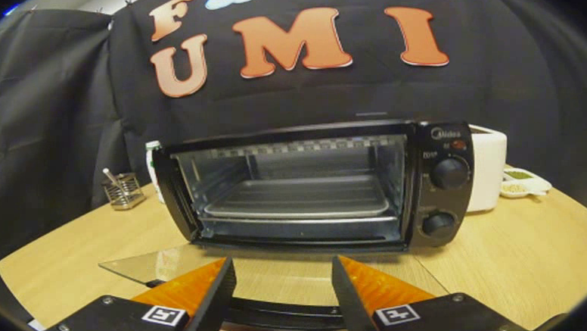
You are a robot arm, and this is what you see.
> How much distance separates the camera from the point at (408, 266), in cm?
Approximately 22.9 cm.
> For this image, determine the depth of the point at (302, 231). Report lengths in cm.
Approximately 27.8 cm.
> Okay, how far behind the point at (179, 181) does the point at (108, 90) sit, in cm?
Approximately 62.4 cm.
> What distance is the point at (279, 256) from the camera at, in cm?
Approximately 29.6 cm.
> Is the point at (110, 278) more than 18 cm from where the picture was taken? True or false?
True.
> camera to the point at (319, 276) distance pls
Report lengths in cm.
Approximately 24.4 cm.
